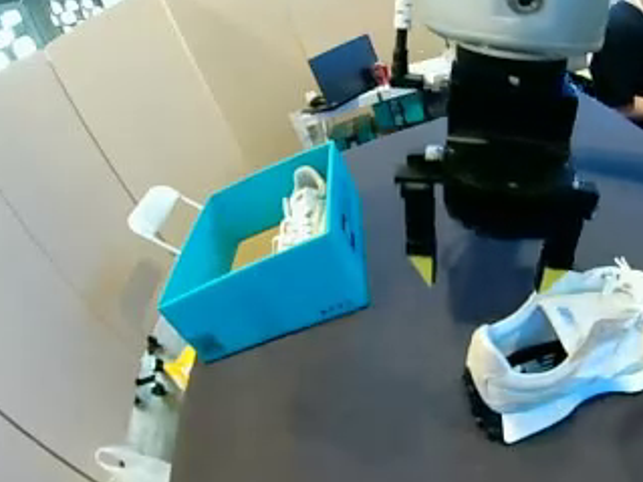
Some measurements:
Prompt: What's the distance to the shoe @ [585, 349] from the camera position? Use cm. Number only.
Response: 31.0

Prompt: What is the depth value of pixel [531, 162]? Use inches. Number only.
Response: 7.8

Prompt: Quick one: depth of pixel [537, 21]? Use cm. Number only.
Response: 15.4

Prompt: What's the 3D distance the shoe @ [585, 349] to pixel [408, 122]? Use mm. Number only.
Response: 1771

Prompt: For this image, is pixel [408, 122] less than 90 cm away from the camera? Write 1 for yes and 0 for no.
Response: 0

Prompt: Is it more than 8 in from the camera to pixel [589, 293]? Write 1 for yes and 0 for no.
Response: 1

